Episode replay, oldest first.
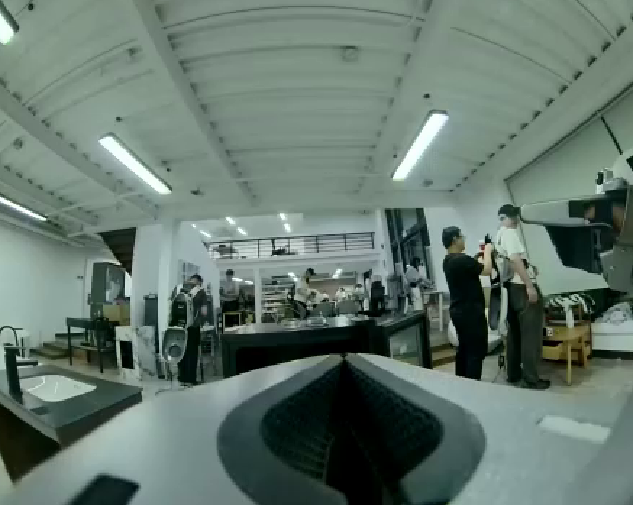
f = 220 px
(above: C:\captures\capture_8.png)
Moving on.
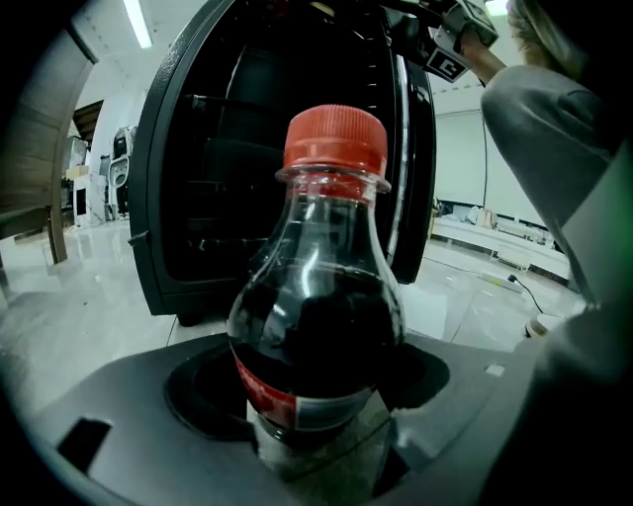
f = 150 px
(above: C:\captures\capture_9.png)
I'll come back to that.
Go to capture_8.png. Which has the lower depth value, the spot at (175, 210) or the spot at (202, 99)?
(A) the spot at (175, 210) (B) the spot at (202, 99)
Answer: B
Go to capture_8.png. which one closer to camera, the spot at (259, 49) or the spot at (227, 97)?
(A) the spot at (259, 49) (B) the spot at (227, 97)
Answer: A
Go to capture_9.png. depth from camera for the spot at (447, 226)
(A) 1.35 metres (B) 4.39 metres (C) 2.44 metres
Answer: C
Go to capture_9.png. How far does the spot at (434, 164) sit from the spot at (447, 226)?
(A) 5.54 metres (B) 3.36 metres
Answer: B
